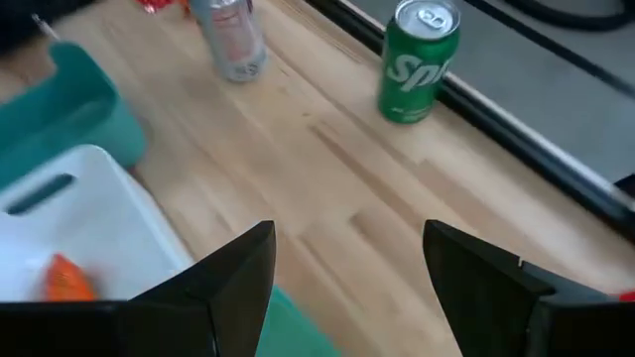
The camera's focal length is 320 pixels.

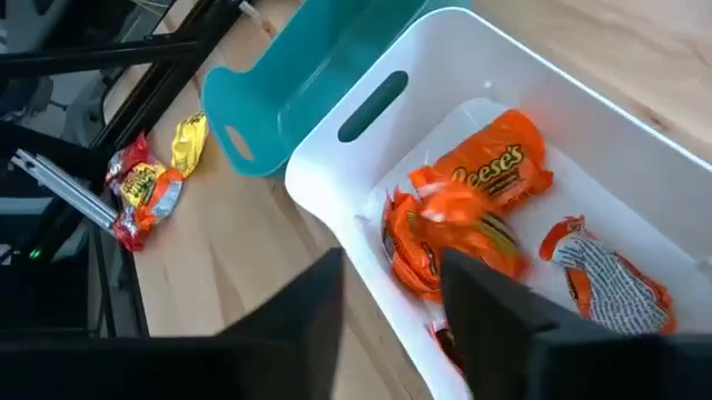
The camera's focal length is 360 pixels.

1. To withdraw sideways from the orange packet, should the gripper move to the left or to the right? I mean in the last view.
left
